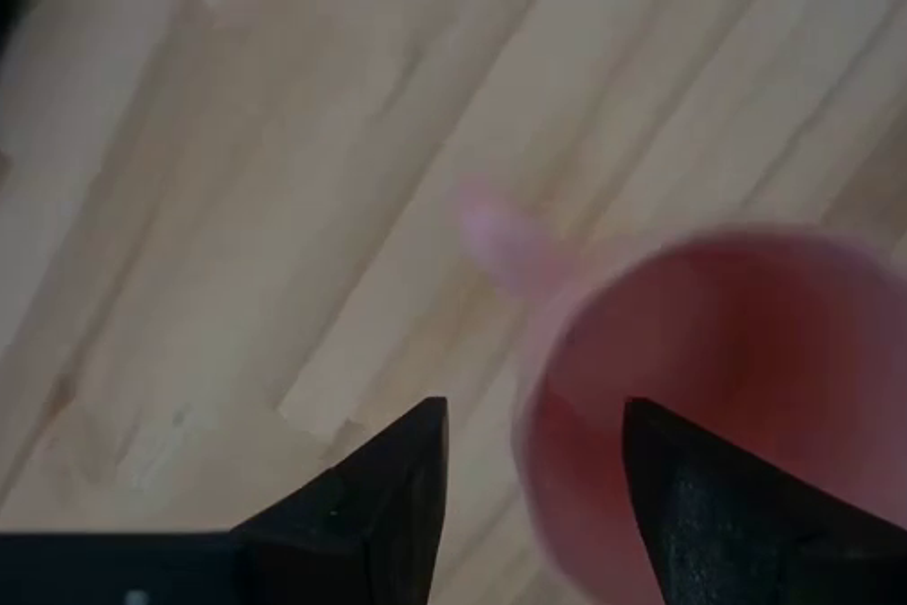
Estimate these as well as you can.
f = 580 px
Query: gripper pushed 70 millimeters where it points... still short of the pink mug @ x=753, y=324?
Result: yes
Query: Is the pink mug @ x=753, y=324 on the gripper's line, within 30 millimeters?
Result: no
